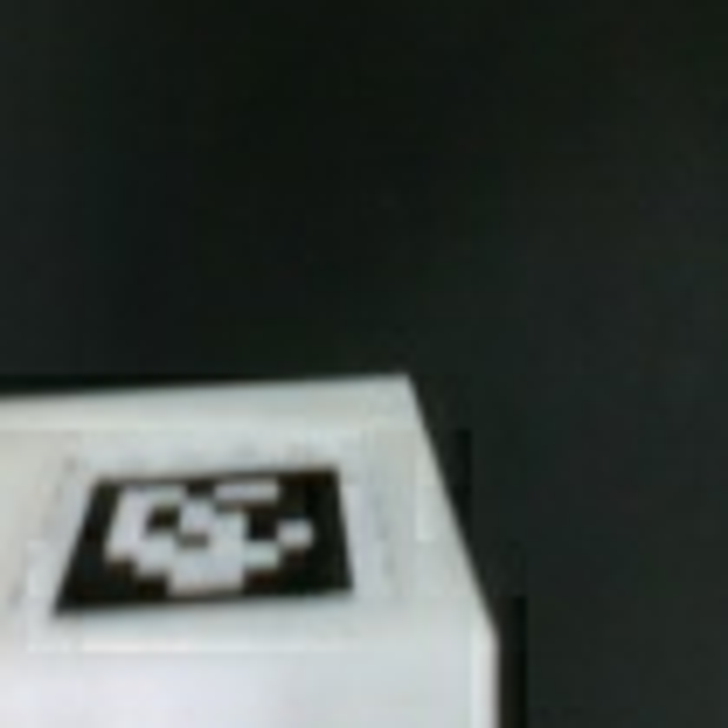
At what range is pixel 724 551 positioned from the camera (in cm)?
15.5

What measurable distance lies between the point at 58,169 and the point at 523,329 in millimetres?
66

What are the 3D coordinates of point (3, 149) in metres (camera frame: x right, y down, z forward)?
(-0.051, -0.017, 0.151)

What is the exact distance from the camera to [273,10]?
5.87 inches

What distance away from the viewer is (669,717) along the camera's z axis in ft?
0.516

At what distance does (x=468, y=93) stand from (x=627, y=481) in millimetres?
38

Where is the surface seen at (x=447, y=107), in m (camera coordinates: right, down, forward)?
(0.011, -0.020, 0.150)

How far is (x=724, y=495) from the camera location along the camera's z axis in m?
0.155

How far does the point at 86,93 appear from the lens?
15.0cm

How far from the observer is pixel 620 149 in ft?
0.493

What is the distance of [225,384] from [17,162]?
0.034m

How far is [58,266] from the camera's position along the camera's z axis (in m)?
0.152

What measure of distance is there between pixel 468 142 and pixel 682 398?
0.117 ft

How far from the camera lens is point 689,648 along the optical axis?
0.513ft

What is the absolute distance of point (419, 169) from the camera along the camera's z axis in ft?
0.495

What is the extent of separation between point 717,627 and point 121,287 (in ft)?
0.286

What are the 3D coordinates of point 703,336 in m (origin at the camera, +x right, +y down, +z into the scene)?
(0.046, -0.002, 0.153)
